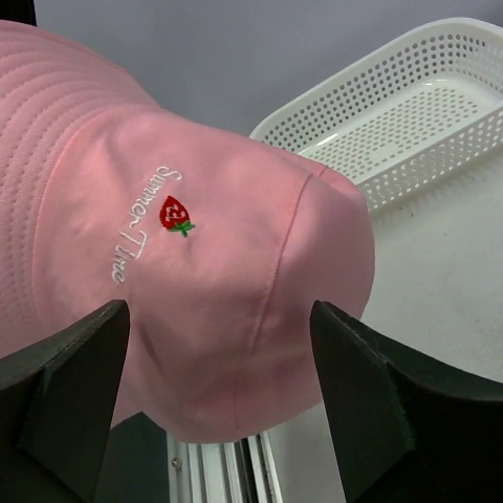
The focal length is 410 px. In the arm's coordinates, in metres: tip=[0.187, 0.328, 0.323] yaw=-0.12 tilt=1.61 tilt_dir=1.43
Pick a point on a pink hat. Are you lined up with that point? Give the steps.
Pink hat: pixel (73, 196)
Where the gripper would land if lowered straight down: (399, 489)
Gap right in the picture ≈ -0.034 m
Gap up in the picture ≈ 0.032 m
Picture right, in the arm's axes = (cos(yaw), sin(yaw)) = (cos(-0.12), sin(-0.12)) = (0.993, -0.120)
Picture up, in the arm's axes = (-sin(yaw), cos(yaw)) = (0.120, 0.993)
Move = gap right · picture right + gap up · picture up = -0.034 · (0.993, -0.120) + 0.032 · (0.120, 0.993) = (-0.030, 0.036) m
Target = tip + move = (0.187, 0.328) + (-0.030, 0.036) = (0.157, 0.364) m
Length of the move = √((-0.030)² + 0.036²) = 0.047 m
Lined up (within 0.02 m)? 0.047 ≥ 0.02, so no
